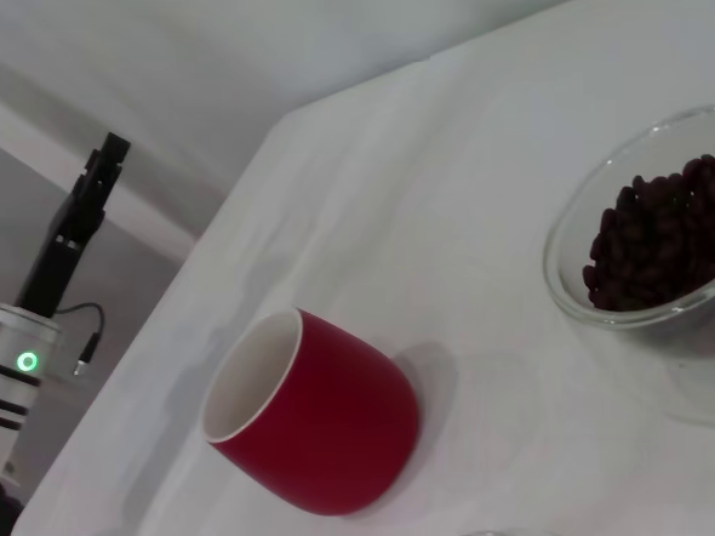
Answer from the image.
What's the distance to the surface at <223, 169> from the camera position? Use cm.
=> 124.2 centimetres.
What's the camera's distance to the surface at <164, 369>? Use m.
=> 0.717 metres.
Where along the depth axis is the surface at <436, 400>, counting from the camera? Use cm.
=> 37.9 centimetres.
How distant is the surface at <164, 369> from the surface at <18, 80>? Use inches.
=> 36.2 inches.
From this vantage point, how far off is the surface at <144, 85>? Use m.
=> 1.099 metres.
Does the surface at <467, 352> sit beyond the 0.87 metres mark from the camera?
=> No.
